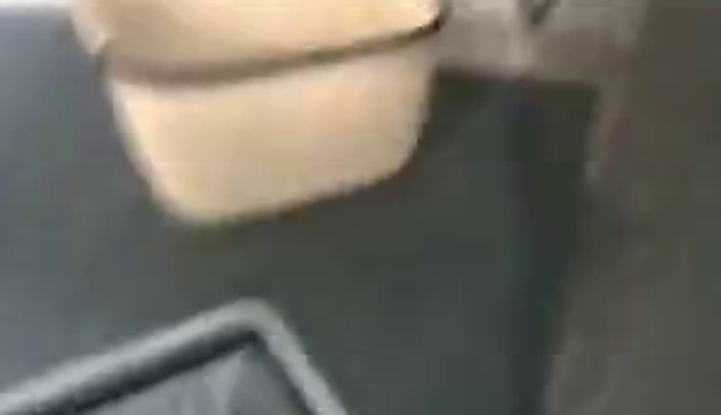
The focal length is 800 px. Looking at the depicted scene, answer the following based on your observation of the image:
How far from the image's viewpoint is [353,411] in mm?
773

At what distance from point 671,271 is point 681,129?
9.3cm

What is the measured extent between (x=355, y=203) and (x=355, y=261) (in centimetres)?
10.3

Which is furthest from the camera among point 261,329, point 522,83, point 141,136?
point 522,83

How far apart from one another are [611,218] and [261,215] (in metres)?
0.591

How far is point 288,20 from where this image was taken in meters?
1.076

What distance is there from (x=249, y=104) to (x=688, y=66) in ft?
1.805

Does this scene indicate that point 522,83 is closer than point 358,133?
No

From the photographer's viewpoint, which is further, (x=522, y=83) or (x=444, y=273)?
(x=522, y=83)

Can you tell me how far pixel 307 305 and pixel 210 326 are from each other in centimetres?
32.9

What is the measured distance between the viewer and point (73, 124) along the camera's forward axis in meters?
1.153

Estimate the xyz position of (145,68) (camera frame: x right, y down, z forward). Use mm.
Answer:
(-199, -131, 822)

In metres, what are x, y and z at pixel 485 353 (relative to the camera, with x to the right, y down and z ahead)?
(0.133, 0.154, 0.826)

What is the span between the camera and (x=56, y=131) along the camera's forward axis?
1.138 metres

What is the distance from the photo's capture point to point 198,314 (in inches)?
34.39

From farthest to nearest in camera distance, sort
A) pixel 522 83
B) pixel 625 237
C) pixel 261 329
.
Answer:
pixel 522 83, pixel 261 329, pixel 625 237

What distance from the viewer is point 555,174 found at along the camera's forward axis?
1072mm

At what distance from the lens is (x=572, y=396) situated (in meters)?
0.560

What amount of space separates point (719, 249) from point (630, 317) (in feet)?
0.248

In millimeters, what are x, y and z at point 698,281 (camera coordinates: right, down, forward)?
(196, 42, 437)

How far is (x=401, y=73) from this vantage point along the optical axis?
35.90 inches

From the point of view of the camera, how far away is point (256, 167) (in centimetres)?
91.6

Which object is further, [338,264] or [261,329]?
[338,264]
